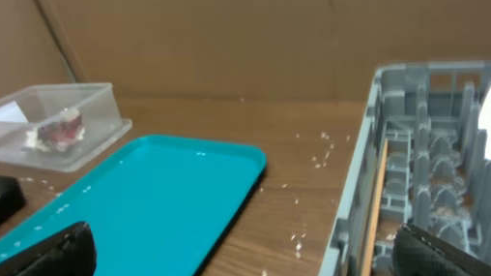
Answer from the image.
Question: How much approach distance remains between the fingertips and the thin wooden stick at pixel (366, 265)? I need it in cm.
Answer: 13.2 cm more.

Question: Should you shift left or right to be lined up with the thin wooden stick at pixel (366, 265)?
Answer: Right for the thin wooden stick at pixel (366, 265).

Question: As the gripper's camera sees it, which way, up or down, to aim at the thin wooden stick at pixel (366, 265)?
Answer: Move the hand down.

